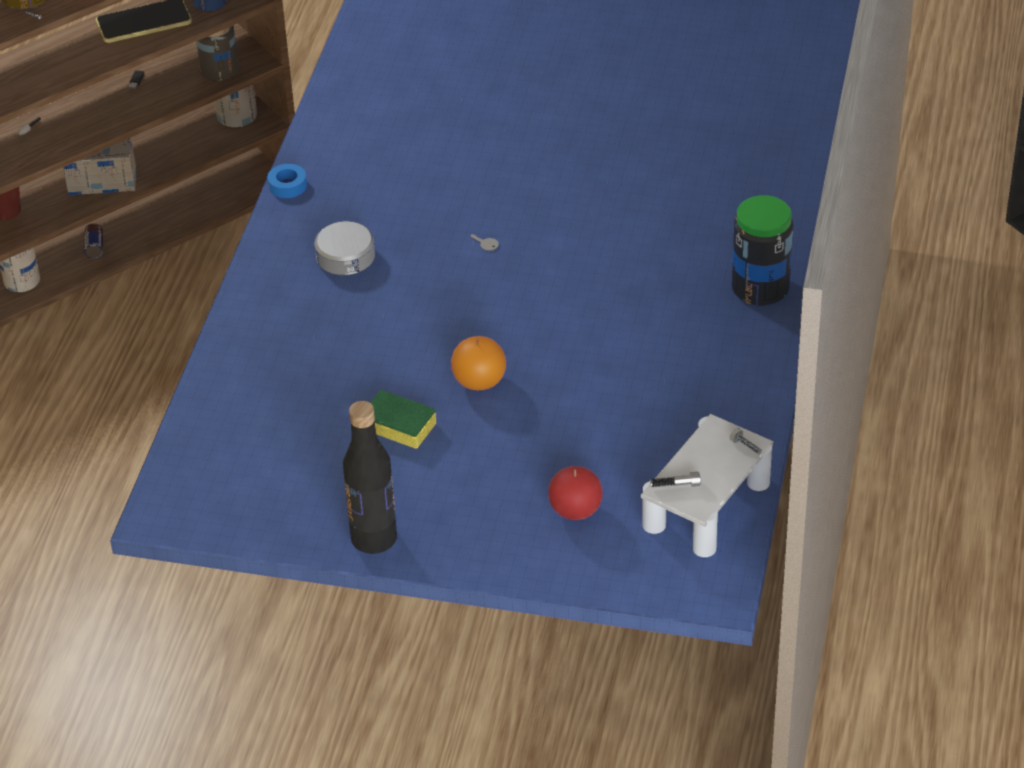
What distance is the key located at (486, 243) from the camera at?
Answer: 12.3 ft.
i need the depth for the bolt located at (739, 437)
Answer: 11.0 ft.
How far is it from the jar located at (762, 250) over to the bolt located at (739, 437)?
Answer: 1.1 ft.
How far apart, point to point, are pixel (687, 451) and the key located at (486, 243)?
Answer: 1.8 ft.
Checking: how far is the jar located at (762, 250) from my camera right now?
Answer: 11.7 ft.
